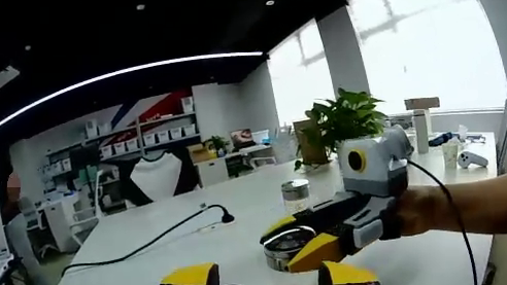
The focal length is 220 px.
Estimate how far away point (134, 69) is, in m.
2.835
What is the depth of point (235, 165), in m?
3.954
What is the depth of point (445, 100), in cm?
160.5
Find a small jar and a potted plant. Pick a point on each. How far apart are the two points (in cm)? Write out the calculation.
Small jar: at (295, 189), depth ≈ 39.1 cm
Potted plant: at (347, 117), depth ≈ 92.7 cm
Offset in the image plane ≈ 41.3 cm
Depth offset = 92.7 − 39.1 = 53.6 cm
Straight-line distance = √(offset in the image plane² + depth offset²) = √(41.3² + 53.6²) = 67.7 cm
